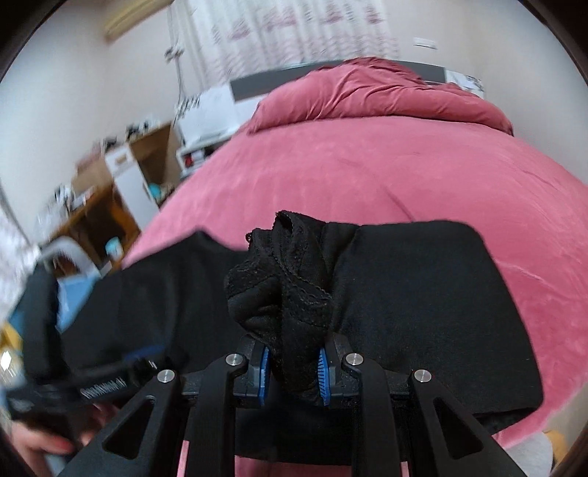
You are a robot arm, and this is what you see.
What is the distance between point (x=254, y=164) and point (x=288, y=321), measured point to point? (Unit: inches) Round it.
22 inches.
Of the rumpled pink duvet near (x=386, y=95) and the bed near (x=367, y=176), which one is farther from the camera?
The rumpled pink duvet.
What distance is point (x=254, y=164) from the camera at? (Unit: inches) Round it.
23 inches.
Estimate, in the real 3D scene, the distance from the bed near (x=367, y=176) to point (x=134, y=416). (Unit: inches) Round it.
17 inches.
